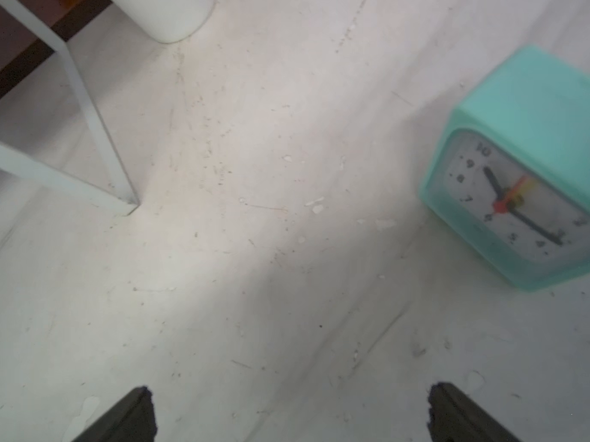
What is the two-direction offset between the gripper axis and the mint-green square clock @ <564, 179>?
right: 7.2 centimetres and up: 6.7 centimetres

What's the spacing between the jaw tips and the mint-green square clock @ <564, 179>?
about 9.9 centimetres

